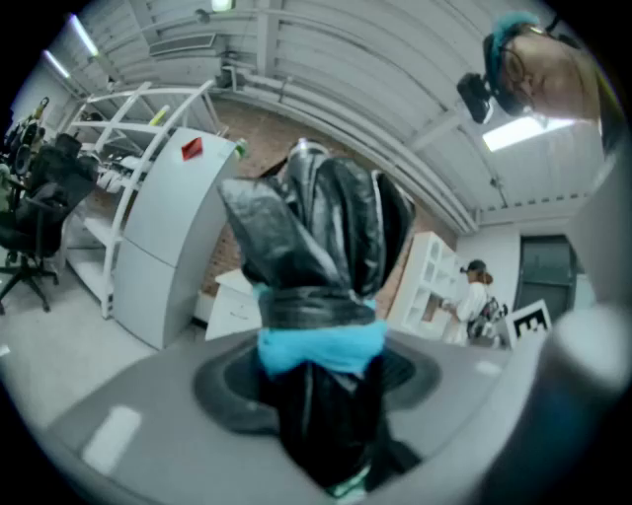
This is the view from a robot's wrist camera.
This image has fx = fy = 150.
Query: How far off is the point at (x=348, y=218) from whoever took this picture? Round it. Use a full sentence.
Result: Relative to the camera, the point at (x=348, y=218) sits at a depth of 9 cm.
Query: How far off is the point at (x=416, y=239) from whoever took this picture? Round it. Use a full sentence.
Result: Relative to the camera, the point at (x=416, y=239) sits at a depth of 172 cm.
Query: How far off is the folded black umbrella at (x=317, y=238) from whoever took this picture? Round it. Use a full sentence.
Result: Relative to the camera, the folded black umbrella at (x=317, y=238) sits at a depth of 9 cm.
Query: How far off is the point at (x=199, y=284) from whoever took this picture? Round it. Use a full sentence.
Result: Relative to the camera, the point at (x=199, y=284) sits at a depth of 114 cm.
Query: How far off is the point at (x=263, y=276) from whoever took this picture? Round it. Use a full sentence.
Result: Relative to the camera, the point at (x=263, y=276) sits at a depth of 9 cm.
